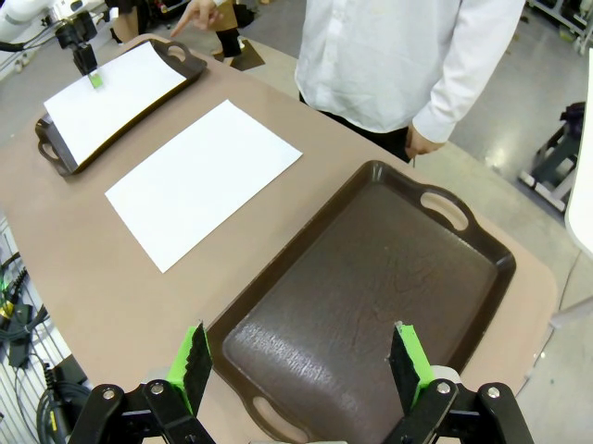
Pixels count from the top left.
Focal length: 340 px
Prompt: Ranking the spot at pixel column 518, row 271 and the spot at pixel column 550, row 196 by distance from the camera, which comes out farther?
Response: spot at pixel column 550, row 196

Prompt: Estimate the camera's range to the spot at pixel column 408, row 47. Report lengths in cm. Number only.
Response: 51.0

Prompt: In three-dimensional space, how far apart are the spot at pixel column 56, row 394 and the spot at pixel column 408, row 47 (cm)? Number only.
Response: 92.5

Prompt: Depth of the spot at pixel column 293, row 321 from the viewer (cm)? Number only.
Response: 42.6

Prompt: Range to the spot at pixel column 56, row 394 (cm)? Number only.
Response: 46.9

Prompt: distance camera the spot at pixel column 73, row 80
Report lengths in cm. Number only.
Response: 217.5

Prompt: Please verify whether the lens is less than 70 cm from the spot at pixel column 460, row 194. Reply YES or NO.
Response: NO.

